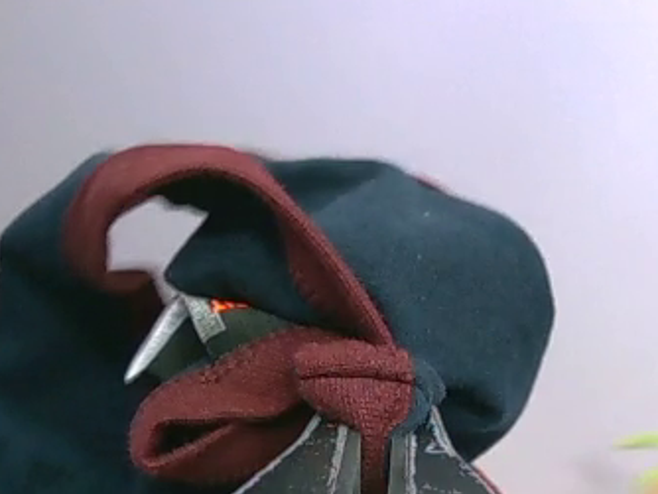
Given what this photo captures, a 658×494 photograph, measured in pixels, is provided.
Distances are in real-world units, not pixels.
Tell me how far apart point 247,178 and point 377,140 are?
0.347 metres

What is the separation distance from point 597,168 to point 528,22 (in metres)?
0.099

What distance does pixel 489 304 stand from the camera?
149 mm

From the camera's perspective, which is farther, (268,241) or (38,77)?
(38,77)

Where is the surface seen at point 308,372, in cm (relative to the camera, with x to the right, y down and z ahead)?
(-0.3, 2.1, 12.6)

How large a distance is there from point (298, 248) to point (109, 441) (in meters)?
0.067

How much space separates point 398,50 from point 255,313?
1.124 feet

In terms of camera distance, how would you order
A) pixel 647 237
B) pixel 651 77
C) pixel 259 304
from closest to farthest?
pixel 259 304 < pixel 651 77 < pixel 647 237

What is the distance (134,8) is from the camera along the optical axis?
1.562ft

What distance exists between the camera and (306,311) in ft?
0.469

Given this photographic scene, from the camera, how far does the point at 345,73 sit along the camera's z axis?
0.472 m

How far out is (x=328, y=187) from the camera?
0.164 meters

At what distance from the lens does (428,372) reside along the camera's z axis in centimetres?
13.1

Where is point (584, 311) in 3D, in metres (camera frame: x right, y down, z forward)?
(0.176, 0.044, 0.514)

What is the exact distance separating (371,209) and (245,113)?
0.352m

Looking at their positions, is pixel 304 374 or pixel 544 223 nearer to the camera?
pixel 304 374

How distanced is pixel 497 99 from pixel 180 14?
0.192 meters

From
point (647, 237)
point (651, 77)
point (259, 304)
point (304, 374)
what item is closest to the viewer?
point (304, 374)

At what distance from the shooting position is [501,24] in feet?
1.456

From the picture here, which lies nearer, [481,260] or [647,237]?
[481,260]

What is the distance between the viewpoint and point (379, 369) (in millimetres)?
126

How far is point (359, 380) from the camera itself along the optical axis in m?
0.126

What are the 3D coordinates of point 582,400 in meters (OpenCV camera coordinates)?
(0.187, 0.113, 0.546)
